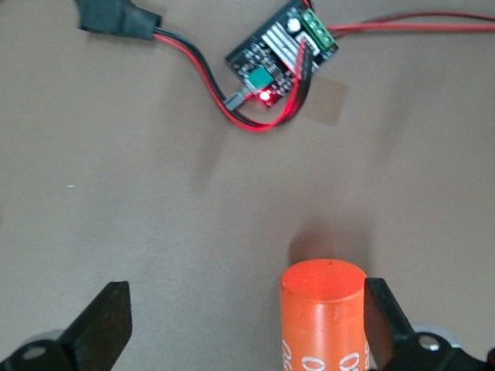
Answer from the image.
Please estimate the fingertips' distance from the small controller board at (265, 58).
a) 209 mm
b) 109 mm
b) 109 mm
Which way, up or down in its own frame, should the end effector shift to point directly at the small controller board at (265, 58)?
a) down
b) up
b) up
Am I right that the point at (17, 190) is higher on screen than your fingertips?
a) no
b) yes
b) yes
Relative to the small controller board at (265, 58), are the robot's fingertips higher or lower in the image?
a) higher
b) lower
b) lower
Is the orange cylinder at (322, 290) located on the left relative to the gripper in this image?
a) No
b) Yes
a) No
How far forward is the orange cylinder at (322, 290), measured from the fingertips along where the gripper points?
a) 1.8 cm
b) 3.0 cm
b) 3.0 cm
